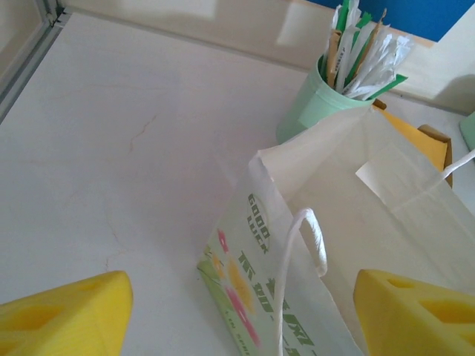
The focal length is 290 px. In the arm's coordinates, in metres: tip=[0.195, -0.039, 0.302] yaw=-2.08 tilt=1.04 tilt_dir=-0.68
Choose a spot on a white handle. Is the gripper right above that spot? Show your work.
White handle: pixel (446, 170)
Where the gripper would land: (172, 341)
Error right in the picture ≈ 0.148 m
Error up in the picture ≈ 0.086 m
Picture right, in the arm's axes = (cos(yaw), sin(yaw)) = (cos(-2.08), sin(-2.08)) = (-0.487, -0.873)
Picture up, in the arm's axes = (-sin(yaw), cos(yaw)) = (0.873, -0.487)
Move = error right × picture right + error up × picture up = 0.148 × (-0.487, -0.873) + 0.086 × (0.873, -0.487) = (0.003, -0.171) m
Target = tip + move = (0.195, -0.039) + (0.003, -0.171) = (0.198, -0.210) m
Length of the move = √(0.003² + (-0.171)²) = 0.171 m
Lined up (within 0.02 m)? 0.171 ≥ 0.02, so no
